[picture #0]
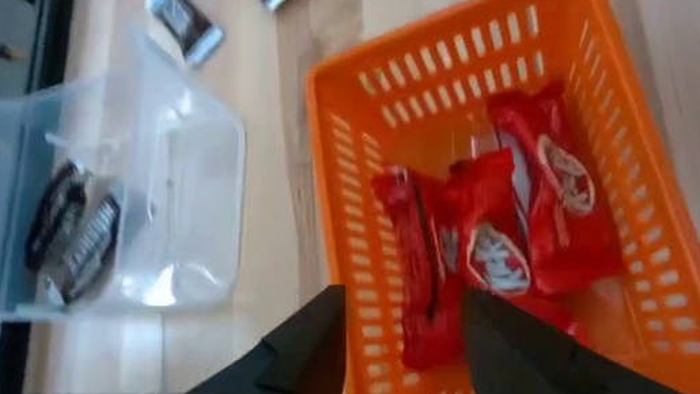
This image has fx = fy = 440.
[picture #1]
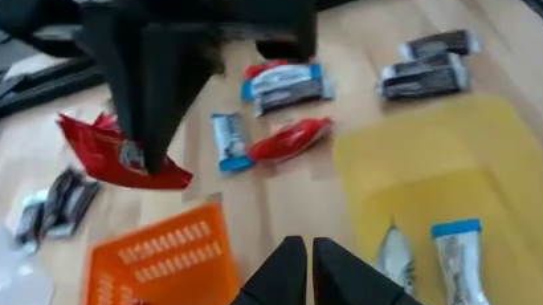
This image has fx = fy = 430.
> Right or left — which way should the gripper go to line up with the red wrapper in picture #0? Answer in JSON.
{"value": "right"}
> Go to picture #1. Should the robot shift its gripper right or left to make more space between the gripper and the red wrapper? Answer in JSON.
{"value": "right"}
